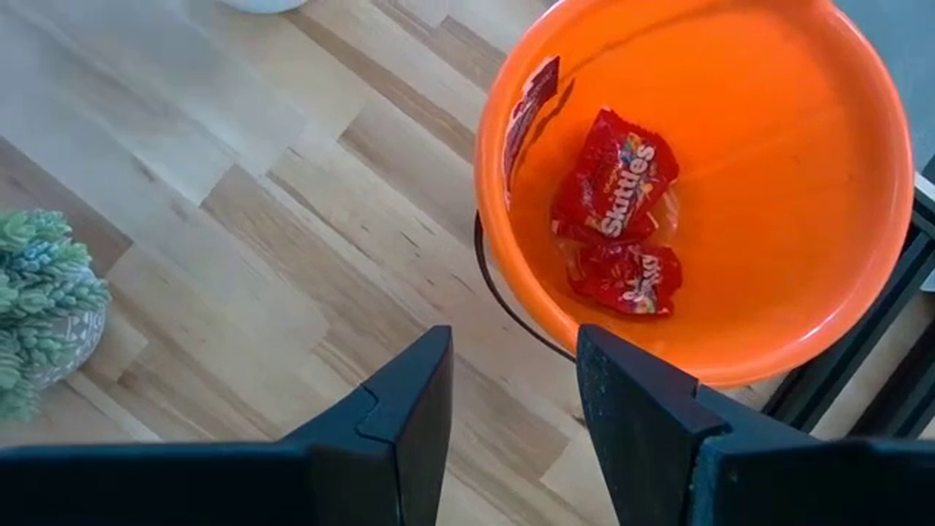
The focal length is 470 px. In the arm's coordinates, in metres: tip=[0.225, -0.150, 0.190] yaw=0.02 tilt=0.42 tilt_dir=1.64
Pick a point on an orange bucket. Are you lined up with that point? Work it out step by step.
Orange bucket: at (818, 133)
Spot straight below the gripper: (500, 310)
Error right in the picture ≈ 0.138 m
Error up in the picture ≈ 0.082 m
Picture right, in the arm's axes = (cos(yaw), sin(yaw)) = (cos(0.02), sin(0.02)) = (1.000, 0.020)
Picture up, in the arm's axes = (-sin(yaw), cos(yaw)) = (-0.020, 1.000)
Move = error right * picture right + error up * picture up = 0.138 * (1.000, 0.020) + 0.082 * (-0.020, 1.000) = (0.136, 0.085) m
Goal = tip + move = (0.225, -0.150) + (0.136, 0.085) = (0.361, -0.065) m
Distance to move = sqrt(0.136^2 + 0.085^2) = 0.160 m
Lined up (within 0.02 m)? 0.160 >= 0.02, so no
